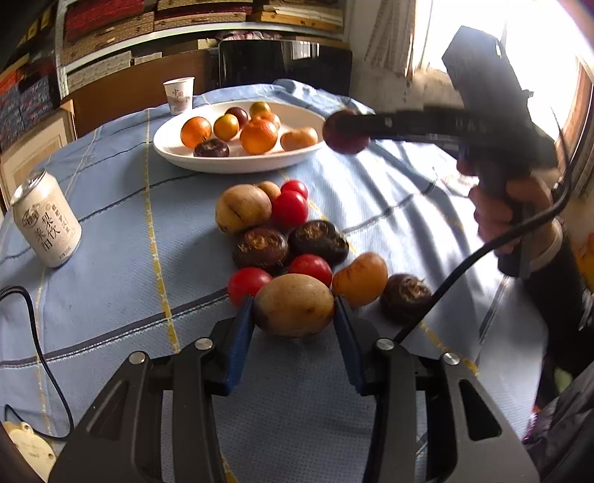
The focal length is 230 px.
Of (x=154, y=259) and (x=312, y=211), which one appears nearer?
(x=154, y=259)

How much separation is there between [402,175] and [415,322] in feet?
0.78

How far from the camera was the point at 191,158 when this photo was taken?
8.03 inches

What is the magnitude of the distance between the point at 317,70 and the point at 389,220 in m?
1.50

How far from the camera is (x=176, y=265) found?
6.58 inches

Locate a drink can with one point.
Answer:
(46, 223)

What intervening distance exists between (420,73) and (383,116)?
1.56 meters

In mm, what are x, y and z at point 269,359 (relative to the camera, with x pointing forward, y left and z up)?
(128, 15, -70)

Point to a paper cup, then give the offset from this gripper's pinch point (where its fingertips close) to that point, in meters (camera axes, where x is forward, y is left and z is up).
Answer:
(179,95), offset (0.249, 0.252, 0.365)

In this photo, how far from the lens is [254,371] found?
0.12 meters

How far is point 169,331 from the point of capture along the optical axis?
0.431 ft

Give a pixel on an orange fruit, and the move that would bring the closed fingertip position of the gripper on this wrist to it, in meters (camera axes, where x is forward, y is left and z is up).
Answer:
[360, 279], offset (0.008, -0.042, 0.013)

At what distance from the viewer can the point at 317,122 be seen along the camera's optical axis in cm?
32.8

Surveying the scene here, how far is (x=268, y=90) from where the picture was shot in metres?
0.57

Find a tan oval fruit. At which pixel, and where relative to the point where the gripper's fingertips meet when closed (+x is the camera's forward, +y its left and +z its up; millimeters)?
[293,305], offset (-27, 0, 7)

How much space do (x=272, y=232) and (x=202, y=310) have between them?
0.08m

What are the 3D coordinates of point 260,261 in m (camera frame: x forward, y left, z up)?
(0.159, 0.024, -0.011)

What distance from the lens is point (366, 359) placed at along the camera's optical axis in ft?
0.23

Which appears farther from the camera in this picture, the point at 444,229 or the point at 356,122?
the point at 444,229

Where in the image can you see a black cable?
(34, 328)

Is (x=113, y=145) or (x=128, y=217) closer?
(x=128, y=217)

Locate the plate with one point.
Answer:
(238, 167)

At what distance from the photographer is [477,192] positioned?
134mm
